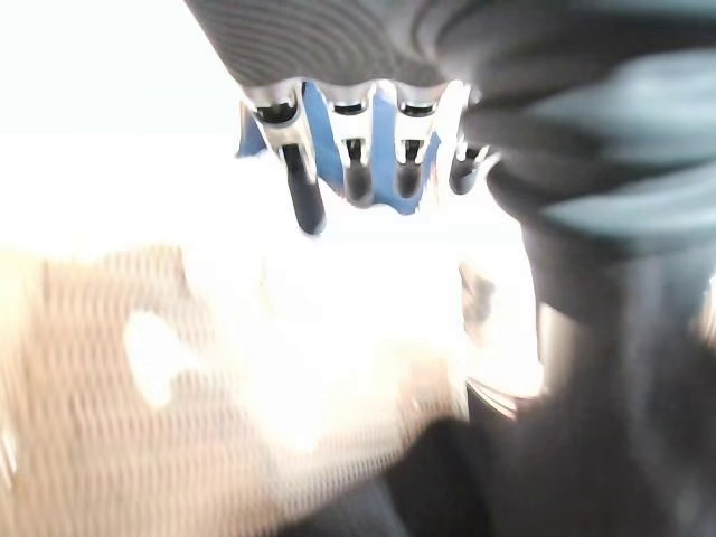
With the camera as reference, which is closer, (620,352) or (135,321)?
(620,352)

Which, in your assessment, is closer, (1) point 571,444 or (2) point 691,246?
(2) point 691,246

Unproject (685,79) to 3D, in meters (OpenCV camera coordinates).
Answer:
(0.038, -0.025, 0.042)

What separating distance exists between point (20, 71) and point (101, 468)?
23.6 cm

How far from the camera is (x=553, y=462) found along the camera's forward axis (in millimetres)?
125

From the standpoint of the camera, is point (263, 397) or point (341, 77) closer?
point (341, 77)

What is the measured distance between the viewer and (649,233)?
6.4 cm

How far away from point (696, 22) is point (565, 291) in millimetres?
49

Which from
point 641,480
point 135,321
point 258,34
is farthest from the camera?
point 135,321

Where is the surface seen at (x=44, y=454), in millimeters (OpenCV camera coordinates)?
(-160, 83, 173)

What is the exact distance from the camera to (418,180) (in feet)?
0.443

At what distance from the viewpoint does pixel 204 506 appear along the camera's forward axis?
177 mm

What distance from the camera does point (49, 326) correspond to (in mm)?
192

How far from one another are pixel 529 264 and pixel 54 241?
245 millimetres

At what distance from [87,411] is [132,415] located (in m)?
0.022

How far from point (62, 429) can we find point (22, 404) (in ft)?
0.074

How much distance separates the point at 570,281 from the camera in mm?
75

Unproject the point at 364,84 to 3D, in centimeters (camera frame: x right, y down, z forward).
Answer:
(0.0, -3.8, 6.5)

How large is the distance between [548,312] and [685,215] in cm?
3.1

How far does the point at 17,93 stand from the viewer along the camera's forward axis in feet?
0.670

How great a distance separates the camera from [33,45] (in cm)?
21.2

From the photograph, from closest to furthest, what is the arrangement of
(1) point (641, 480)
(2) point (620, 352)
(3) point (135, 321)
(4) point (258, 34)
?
1. (4) point (258, 34)
2. (2) point (620, 352)
3. (1) point (641, 480)
4. (3) point (135, 321)

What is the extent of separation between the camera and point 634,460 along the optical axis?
11.0cm
